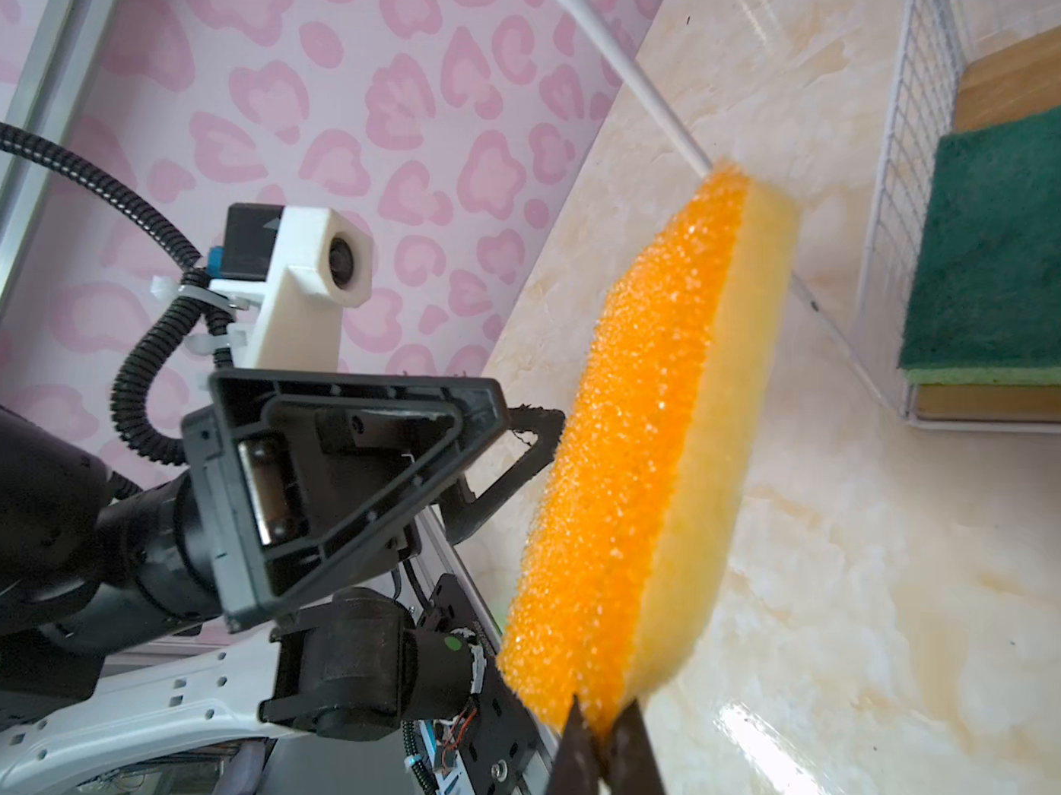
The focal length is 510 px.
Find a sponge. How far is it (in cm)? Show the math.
Location: (641, 501)
Edges: (580, 701), (747, 176)
Apparent span = sqrt((747 - 580)^2 + (701 - 176)^2) = 551 px
Physical span: about 9.6 cm
Distance from the camera = focal length * physical span / apparent span = 510 * 9.6 / 551 = 8.9 cm
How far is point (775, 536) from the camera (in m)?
0.29
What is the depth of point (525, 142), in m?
0.62
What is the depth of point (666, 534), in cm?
8.5
